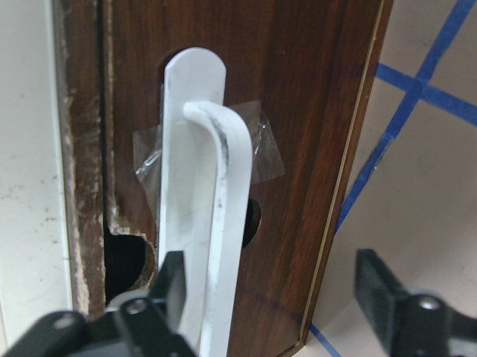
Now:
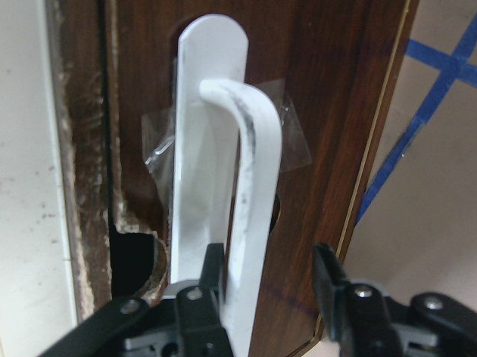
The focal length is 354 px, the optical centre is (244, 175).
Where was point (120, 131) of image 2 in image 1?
[114, 145]
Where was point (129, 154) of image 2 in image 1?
[122, 165]
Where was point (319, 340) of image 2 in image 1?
[304, 345]
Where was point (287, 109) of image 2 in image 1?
[264, 126]
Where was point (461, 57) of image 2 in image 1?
[423, 80]
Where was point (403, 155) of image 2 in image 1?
[375, 167]
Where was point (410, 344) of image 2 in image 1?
on the gripper
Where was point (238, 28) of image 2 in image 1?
[216, 58]
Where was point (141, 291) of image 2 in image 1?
[131, 289]
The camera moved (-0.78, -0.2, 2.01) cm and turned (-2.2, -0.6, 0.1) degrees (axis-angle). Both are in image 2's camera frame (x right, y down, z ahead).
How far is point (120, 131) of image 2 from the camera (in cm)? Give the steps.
Match in image 1: (114, 145)
Lens distortion: small
Corrected for the turn = (114, 145) rotated by (2.2, 0.6, -0.1) degrees = (118, 132)
Disparity in x = 118 - 120 = -2 px, too small to triangulate
Depth by eye ~ 11.8 cm
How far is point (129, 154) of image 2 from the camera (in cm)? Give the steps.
Match in image 1: (122, 165)
Lens distortion: small
Corrected for the turn = (122, 165) rotated by (2.2, 0.6, -0.1) degrees = (126, 152)
Disparity in x = 126 - 129 = -3 px, too small to triangulate
Depth by eye ~ 12.3 cm
